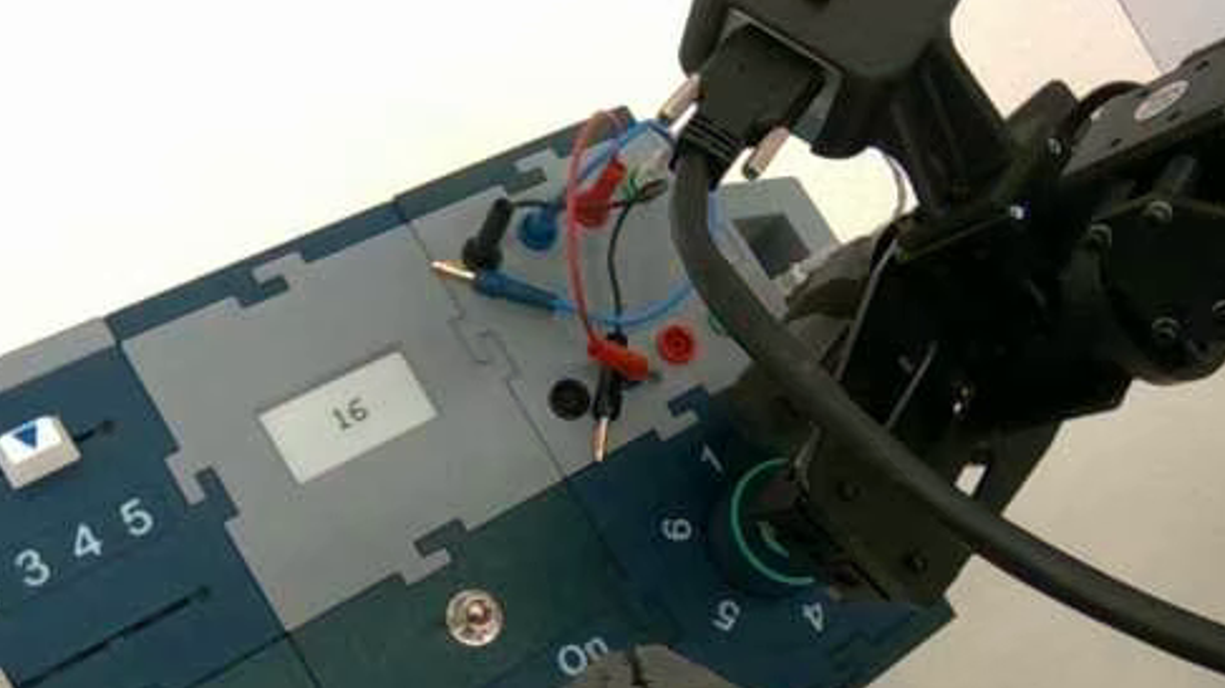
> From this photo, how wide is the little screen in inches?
Somewhere near 1.0 inches.
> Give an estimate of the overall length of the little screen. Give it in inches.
That's around 1.9 inches.
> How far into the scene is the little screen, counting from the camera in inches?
Maybe 13.3 inches.
